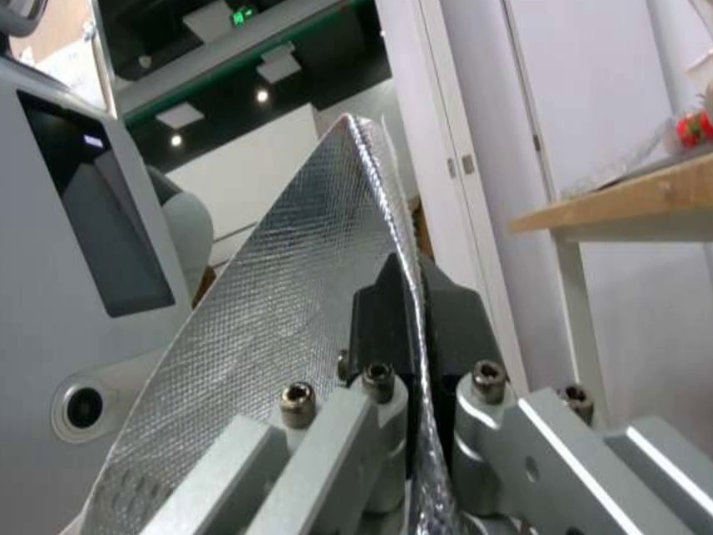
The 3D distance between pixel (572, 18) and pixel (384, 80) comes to 13.3 feet.
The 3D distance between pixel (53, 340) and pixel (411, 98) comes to 4.3 feet.
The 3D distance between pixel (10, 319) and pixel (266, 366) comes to 0.6 feet.
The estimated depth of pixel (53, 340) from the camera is 0.9 feet.
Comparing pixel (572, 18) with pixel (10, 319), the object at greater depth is pixel (572, 18).
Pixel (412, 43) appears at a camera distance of 4.1 feet.
